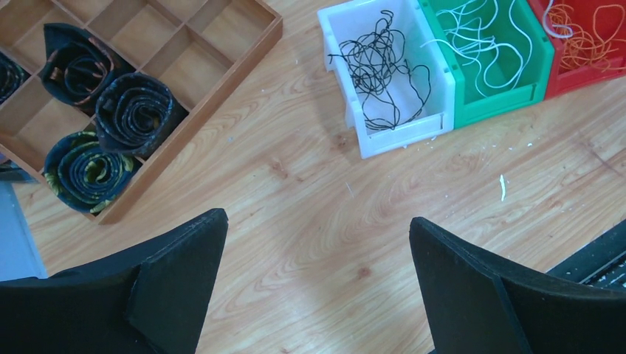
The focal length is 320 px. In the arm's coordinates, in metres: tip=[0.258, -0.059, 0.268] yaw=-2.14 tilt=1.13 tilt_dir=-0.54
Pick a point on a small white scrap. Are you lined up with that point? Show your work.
Small white scrap: at (503, 186)
Spot straight below the gripper: (331, 248)
Offset right in the picture ≈ 0.219 m
Offset up in the picture ≈ 0.081 m
Picture right, in the arm's axes = (cos(yaw), sin(yaw)) = (cos(-2.14), sin(-2.14)) = (-0.539, -0.842)
Picture up, in the arm's axes = (-sin(yaw), cos(yaw)) = (0.842, -0.539)
Move = offset right * picture right + offset up * picture up = 0.219 * (-0.539, -0.842) + 0.081 * (0.842, -0.539) = (-0.050, -0.228) m
Goal = tip + move = (0.258, -0.059) + (-0.050, -0.228) = (0.208, -0.287) m
Length of the move = sqrt((-0.050)^2 + (-0.228)^2) = 0.233 m
Lined up (within 0.02 m)? 0.233 >= 0.02, so no
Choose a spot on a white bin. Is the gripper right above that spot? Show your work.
White bin: at (348, 18)
Spot straight below the gripper: (331, 248)
Offset right in the picture ≈ 0.021 m
Offset up in the picture ≈ 0.273 m
Picture right, in the arm's axes = (cos(yaw), sin(yaw)) = (cos(-2.14), sin(-2.14)) = (-0.539, -0.842)
Picture up, in the arm's axes = (-sin(yaw), cos(yaw)) = (0.842, -0.539)
Move = offset right * picture right + offset up * picture up = 0.021 * (-0.539, -0.842) + 0.273 * (0.842, -0.539) = (0.219, -0.165) m
Goal = tip + move = (0.258, -0.059) + (0.219, -0.165) = (0.477, -0.224) m
Length of the move = sqrt(0.219^2 + (-0.165)^2) = 0.274 m
Lined up (within 0.02 m)? 0.274 >= 0.02, so no
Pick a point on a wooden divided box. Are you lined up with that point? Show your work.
Wooden divided box: at (194, 42)
Spot straight below the gripper: (331, 248)
Offset right in the picture ≈ -0.192 m
Offset up in the picture ≈ 0.275 m
Picture right, in the arm's axes = (cos(yaw), sin(yaw)) = (cos(-2.14), sin(-2.14)) = (-0.539, -0.842)
Picture up, in the arm's axes = (-sin(yaw), cos(yaw)) = (0.842, -0.539)
Move = offset right * picture right + offset up * picture up = -0.192 * (-0.539, -0.842) + 0.275 * (0.842, -0.539) = (0.335, 0.013) m
Goal = tip + move = (0.258, -0.059) + (0.335, 0.013) = (0.593, -0.046) m
Length of the move = sqrt(0.335^2 + 0.013^2) = 0.335 m
Lined up (within 0.02 m)? 0.335 >= 0.02, so no
